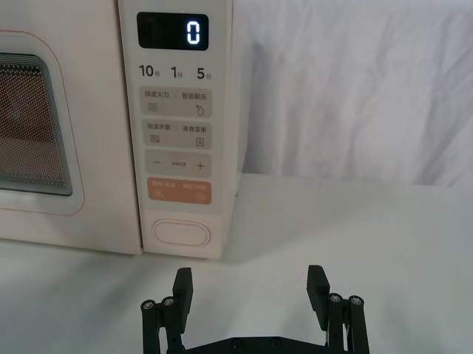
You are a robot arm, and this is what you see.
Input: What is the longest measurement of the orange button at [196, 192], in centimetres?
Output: approximately 5.7 cm
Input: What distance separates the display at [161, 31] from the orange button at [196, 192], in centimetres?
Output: approximately 13.1 cm
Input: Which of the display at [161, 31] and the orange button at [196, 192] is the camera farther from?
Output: the orange button
